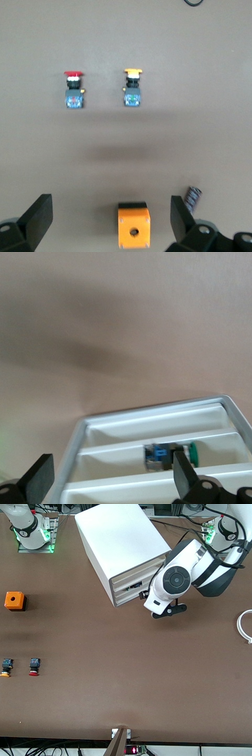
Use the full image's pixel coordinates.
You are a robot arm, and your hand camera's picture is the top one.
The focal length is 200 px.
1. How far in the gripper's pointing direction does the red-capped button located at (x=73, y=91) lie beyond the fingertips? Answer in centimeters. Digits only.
28.1
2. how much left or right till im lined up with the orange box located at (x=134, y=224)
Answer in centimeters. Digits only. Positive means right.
3.0
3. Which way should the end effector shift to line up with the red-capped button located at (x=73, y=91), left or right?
left
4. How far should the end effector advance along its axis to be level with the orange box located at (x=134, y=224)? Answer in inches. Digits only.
10.9
